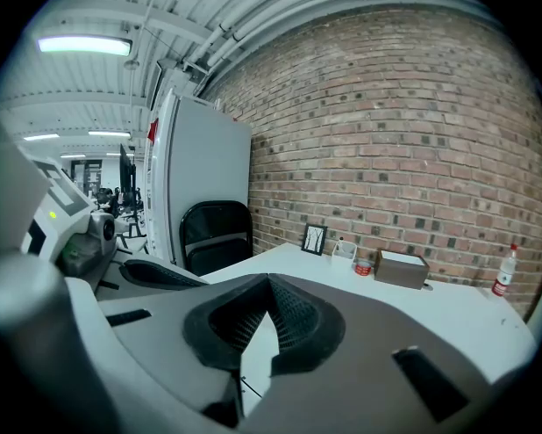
Find the distance between pixel (174,220) and the camera. Answer: Roughly 54.2 cm
Find the distance between pixel (160,160) and the camera. Answer: Roughly 44.2 cm
Find the distance between pixel (280,90) and the camera. Answer: Roughly 68.7 cm
Find the distance between pixel (285,133) and the camera. Answer: Roughly 71.8 cm
Find the distance between pixel (272,271) and the camera. Answer: Roughly 49.5 cm
